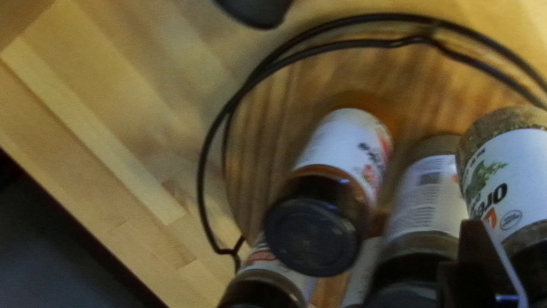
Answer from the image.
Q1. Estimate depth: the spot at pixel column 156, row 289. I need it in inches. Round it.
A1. About 20 inches

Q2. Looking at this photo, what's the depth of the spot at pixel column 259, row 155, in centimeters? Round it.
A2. About 36 centimeters

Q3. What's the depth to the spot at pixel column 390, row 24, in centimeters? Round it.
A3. About 30 centimeters

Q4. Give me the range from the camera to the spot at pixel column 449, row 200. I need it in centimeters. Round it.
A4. About 26 centimeters

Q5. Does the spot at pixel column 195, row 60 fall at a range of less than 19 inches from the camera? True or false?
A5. True

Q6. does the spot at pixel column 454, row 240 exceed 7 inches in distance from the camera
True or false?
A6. True

